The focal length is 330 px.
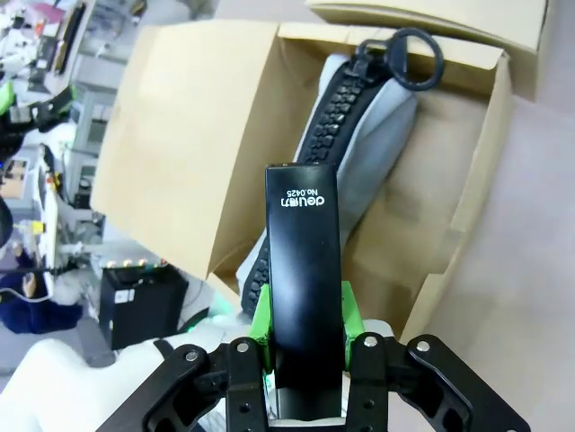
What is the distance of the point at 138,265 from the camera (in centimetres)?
187.7

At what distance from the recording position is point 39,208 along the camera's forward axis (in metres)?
1.81

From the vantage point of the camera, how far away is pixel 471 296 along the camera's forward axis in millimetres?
229

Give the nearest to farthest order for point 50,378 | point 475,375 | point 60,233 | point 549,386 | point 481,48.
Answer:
point 475,375 → point 481,48 → point 549,386 → point 50,378 → point 60,233

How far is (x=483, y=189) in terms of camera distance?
0.600 feet

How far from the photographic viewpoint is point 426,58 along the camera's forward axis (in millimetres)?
170

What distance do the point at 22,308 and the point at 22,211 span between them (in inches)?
33.15

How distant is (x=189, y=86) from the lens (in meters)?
0.29

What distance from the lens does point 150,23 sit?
2.53 m

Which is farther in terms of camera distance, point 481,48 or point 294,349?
point 481,48

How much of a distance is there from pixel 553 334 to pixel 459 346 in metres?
0.08

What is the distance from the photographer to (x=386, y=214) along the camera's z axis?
276 millimetres

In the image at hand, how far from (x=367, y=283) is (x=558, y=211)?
0.577 feet

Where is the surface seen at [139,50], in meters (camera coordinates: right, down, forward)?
(-0.177, -0.205, 0.328)

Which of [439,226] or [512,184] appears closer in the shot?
[512,184]

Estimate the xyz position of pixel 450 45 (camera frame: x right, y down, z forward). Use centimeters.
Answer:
(9.6, -10.4, 15.7)

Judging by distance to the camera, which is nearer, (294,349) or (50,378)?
(294,349)

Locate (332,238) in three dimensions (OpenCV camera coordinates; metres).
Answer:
(0.016, 0.006, 0.119)

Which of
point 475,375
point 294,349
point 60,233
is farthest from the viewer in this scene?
point 60,233

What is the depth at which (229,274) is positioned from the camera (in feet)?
0.99

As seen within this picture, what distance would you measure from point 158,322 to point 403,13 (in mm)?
2035

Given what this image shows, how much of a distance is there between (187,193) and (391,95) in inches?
7.91

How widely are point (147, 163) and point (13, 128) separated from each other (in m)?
0.20
